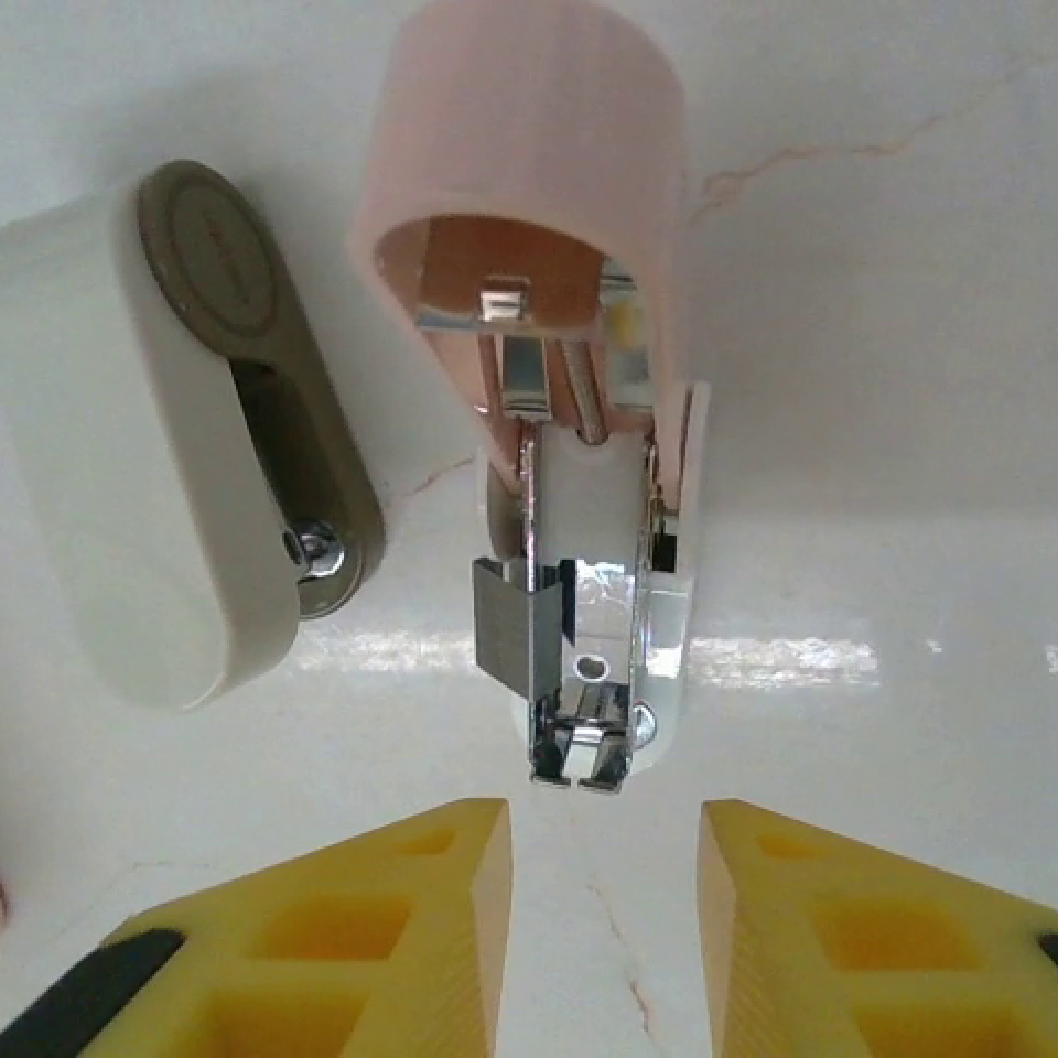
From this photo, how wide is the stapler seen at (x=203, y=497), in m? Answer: I'd say 0.041 metres.
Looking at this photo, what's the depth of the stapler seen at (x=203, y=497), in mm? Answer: I'd say 99 millimetres.
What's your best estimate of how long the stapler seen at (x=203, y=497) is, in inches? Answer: Maybe 2.3 inches.
